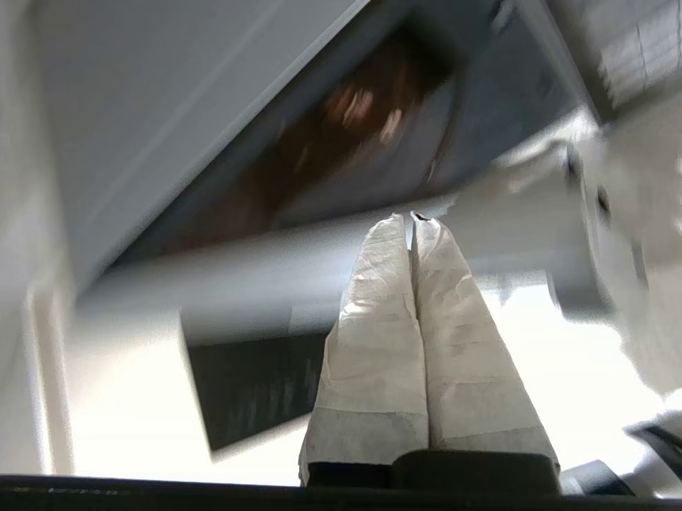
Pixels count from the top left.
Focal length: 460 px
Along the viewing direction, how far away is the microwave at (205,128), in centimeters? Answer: 27.4 centimeters
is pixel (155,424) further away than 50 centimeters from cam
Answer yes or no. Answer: yes
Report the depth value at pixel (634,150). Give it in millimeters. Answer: 374 millimeters
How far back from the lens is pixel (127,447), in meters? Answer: 0.835 meters
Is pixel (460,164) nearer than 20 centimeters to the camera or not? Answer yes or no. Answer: no
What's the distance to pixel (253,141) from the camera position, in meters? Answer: 0.267 meters
